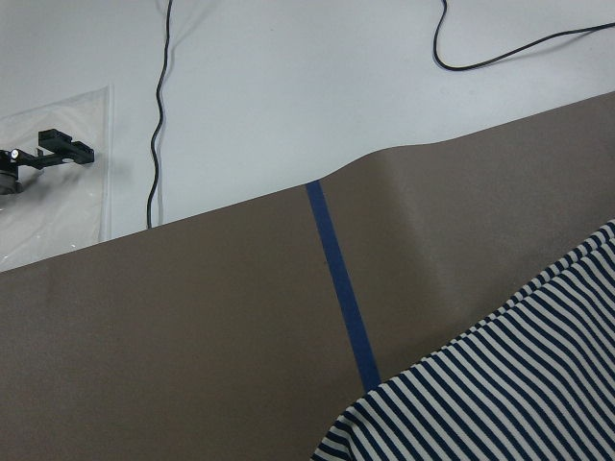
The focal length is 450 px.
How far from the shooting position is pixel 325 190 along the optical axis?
0.304 metres

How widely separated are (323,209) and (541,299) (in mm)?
139

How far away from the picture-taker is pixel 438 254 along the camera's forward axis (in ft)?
0.886

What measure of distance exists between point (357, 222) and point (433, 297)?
0.067m

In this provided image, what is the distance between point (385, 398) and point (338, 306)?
73mm

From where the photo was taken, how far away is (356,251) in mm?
280

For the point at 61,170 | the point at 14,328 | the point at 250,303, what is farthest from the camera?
the point at 61,170

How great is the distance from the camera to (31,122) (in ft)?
1.816

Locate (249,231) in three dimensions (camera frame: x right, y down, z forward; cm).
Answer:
(-3.9, -0.1, 30.1)

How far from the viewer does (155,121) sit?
519mm

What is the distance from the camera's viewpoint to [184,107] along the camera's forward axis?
522mm

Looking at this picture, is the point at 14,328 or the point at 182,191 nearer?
the point at 14,328

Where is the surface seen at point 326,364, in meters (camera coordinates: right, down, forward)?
(0.010, 0.073, 0.250)

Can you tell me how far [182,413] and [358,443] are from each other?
0.108 m

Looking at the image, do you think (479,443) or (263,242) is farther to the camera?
(263,242)

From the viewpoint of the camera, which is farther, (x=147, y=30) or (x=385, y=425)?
(x=147, y=30)

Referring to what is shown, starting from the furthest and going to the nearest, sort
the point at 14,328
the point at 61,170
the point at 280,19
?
the point at 280,19
the point at 61,170
the point at 14,328

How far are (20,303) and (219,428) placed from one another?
171mm

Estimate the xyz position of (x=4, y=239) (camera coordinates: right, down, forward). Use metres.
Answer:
(-0.321, 0.007, 0.470)

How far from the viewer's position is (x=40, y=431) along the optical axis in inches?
10.23

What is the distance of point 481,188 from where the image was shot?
0.939ft

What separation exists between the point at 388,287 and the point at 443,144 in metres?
0.112

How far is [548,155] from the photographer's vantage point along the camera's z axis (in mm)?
289
